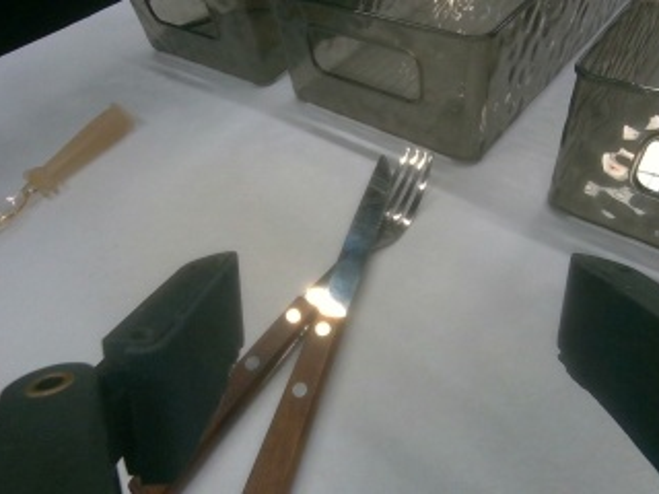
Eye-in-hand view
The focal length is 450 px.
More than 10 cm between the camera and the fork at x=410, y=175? Yes.
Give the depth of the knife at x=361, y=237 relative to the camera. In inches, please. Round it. 9 in.
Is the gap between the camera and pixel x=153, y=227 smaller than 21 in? Yes.
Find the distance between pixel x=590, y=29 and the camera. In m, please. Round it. 0.31 m.
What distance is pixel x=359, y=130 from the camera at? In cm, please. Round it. 29 cm.
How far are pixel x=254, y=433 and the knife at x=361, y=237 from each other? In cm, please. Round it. 10 cm.
